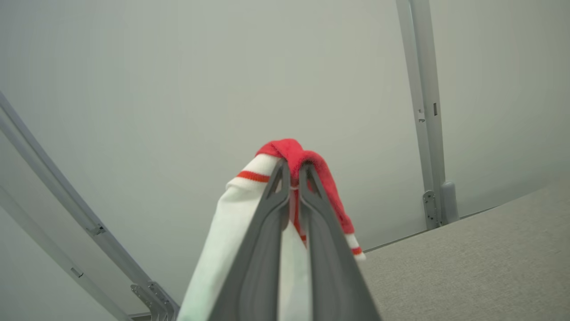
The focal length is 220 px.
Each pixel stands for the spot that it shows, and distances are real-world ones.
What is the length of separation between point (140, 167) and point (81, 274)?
0.326 meters

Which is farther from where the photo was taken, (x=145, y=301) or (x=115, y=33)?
(x=145, y=301)

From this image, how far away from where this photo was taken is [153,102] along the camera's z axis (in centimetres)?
54.7

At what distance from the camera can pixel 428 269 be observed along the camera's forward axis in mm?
336

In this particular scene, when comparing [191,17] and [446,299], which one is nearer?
[446,299]

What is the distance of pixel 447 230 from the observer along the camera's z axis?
40.0cm

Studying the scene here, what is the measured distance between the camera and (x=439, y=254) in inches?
13.98

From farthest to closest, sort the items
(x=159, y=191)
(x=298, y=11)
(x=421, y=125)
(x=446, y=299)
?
(x=159, y=191)
(x=421, y=125)
(x=298, y=11)
(x=446, y=299)

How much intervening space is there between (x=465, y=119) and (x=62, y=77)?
1045 mm

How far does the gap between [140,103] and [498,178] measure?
1.042 metres

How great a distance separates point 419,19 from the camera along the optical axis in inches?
18.93

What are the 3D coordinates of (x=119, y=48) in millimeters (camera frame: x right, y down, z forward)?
(-387, -245, 497)

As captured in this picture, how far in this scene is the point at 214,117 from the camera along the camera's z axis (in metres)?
0.562

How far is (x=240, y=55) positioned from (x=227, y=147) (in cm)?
23.4

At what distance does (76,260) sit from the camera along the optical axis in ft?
1.836

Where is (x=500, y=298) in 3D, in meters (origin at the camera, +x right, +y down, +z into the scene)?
(0.284, 0.190, 0.263)

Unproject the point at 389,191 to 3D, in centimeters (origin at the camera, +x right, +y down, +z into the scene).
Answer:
(31.6, 11.7, 64.4)

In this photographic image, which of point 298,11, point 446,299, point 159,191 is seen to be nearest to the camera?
point 446,299

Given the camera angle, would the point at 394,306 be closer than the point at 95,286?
Yes

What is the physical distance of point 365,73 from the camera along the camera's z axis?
1.707 feet

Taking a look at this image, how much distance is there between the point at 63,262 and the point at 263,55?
732 millimetres

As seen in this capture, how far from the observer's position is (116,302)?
2.050 ft

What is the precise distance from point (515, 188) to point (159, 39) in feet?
3.592
